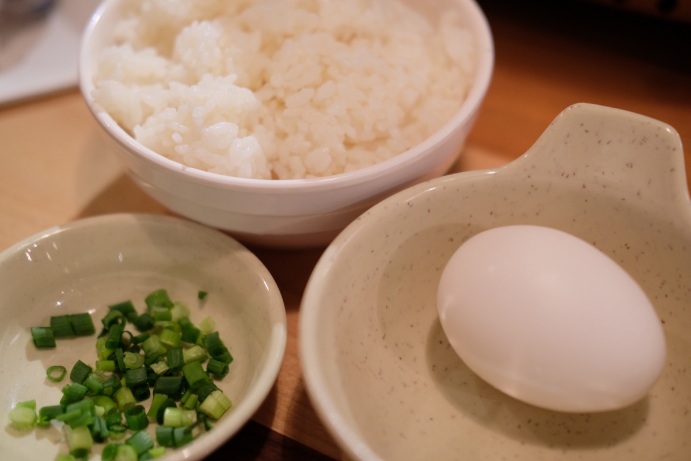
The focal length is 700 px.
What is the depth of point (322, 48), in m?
0.207
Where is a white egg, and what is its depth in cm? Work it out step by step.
Location: (551, 321)
Endpoints: (445, 267), (659, 374)
Apparent span = √((659 − 445)² + (374 − 267)²) = 239 px
Actual span ≈ 5.5 cm
Distance = focal length × actual span / apparent span = 700 × 5.5 / 239 = 16.1 cm
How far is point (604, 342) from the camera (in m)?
0.155
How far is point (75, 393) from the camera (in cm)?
17.1
